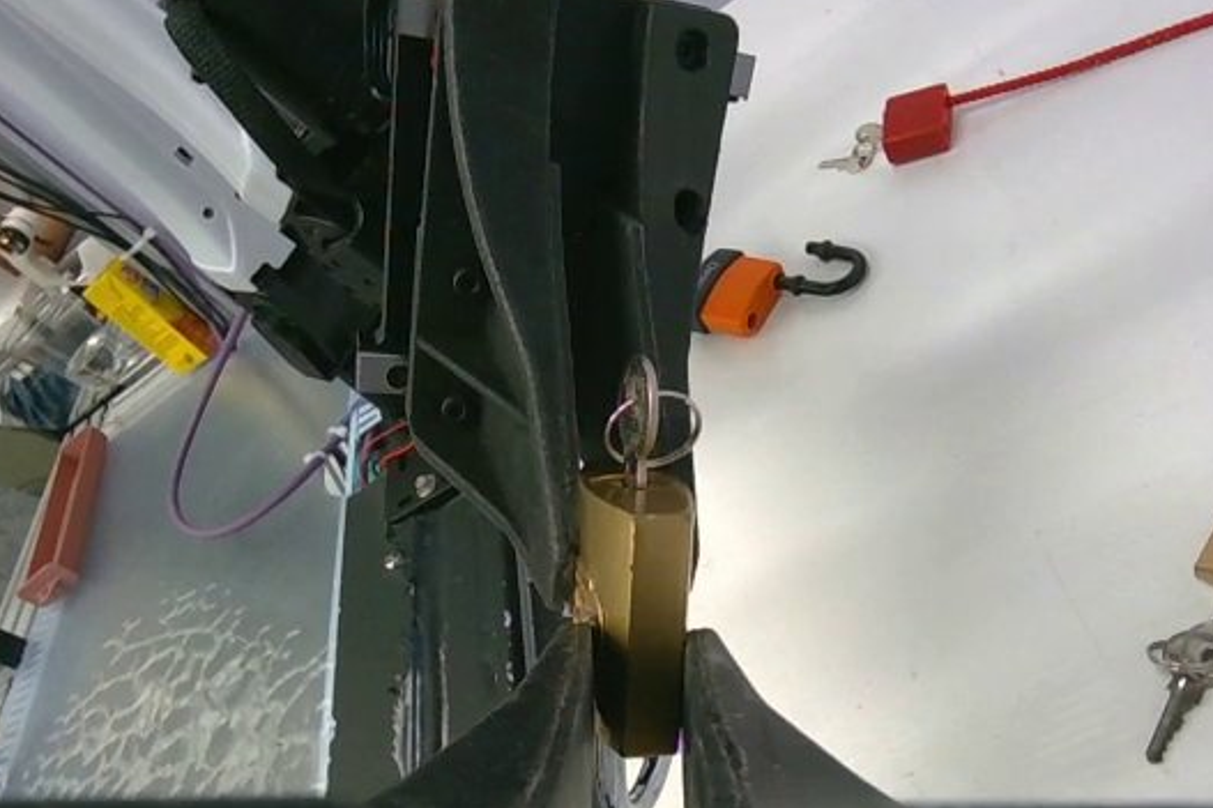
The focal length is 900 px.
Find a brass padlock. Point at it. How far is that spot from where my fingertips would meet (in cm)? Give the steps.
Where the fingertips would meet: pixel (641, 648), depth ~ 14.9 cm
Brass padlock: pixel (634, 565), depth ~ 13.3 cm
Ahead = object depth - fingertip depth = 13.3 - 14.9 = -1.6 cm
Right of the fingertips ~ -0.1 cm
Down from the fingertips ~ -1.4 cm
Total distance = sqrt(ahead**2 + right**2 + down**2) = sqrt((-1.6)**2 + (-0.1)**2 + (-1.4)**2) = 2.1 cm
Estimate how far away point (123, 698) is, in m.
0.623
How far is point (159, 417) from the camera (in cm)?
85.4
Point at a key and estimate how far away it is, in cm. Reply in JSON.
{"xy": [871, 134], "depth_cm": 46.9}
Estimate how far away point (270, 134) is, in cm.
29.1
